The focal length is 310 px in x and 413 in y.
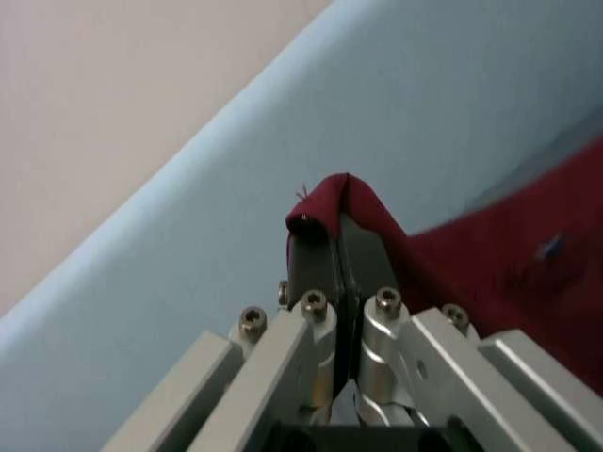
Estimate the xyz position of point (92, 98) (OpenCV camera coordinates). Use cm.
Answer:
(-40.5, -19.5, 60.2)

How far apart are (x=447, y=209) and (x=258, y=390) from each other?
627 mm

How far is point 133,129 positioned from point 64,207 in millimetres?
214

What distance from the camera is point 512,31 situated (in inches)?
19.80

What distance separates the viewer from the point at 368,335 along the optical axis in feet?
0.306

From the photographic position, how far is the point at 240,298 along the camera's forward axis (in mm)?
650

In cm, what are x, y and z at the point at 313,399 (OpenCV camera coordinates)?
(0.5, 3.9, 9.2)

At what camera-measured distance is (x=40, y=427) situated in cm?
73.6

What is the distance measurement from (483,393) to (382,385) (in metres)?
0.038

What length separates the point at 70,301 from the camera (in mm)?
625

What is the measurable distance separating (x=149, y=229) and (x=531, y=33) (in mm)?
729

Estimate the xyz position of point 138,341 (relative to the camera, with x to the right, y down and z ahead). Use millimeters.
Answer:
(-350, 185, 670)

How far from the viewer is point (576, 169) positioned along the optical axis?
0.641 ft

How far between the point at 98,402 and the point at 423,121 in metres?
0.855

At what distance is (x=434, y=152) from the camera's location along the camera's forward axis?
0.565m

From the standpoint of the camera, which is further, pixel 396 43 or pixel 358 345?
pixel 396 43

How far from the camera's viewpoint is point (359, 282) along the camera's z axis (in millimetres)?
103

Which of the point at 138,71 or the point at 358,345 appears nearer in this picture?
the point at 358,345

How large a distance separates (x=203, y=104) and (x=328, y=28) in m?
0.283

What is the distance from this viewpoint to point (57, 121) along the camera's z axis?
0.607 m
